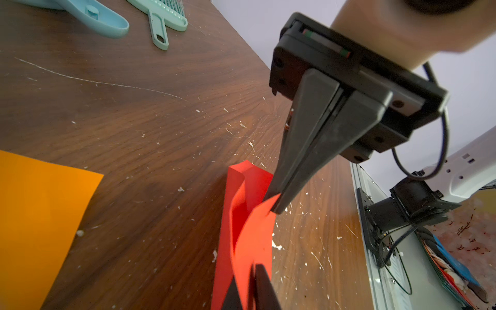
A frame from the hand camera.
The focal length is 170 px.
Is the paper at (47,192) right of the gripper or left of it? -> left
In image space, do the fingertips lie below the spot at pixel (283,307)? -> no
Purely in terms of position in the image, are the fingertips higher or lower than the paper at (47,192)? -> lower
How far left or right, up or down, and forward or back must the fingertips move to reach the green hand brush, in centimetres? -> 14.6 cm to the left; 18.0 cm up; 32.3 cm forward
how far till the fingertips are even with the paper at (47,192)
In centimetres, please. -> 2.9 cm
